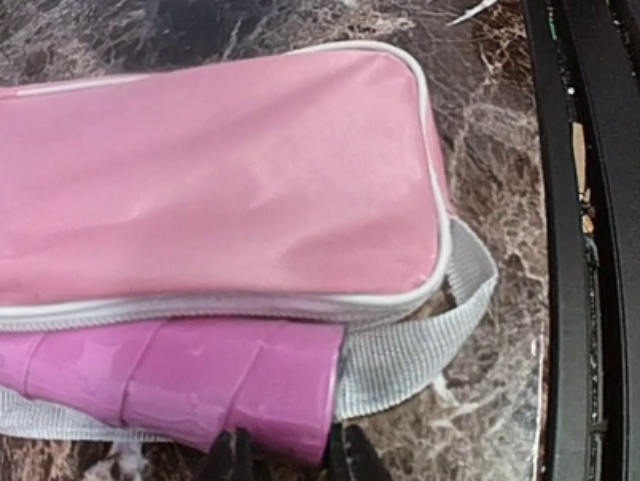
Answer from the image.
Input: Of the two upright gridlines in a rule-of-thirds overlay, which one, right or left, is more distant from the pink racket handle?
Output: right
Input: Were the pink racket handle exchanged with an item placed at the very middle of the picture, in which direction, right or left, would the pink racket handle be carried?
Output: right
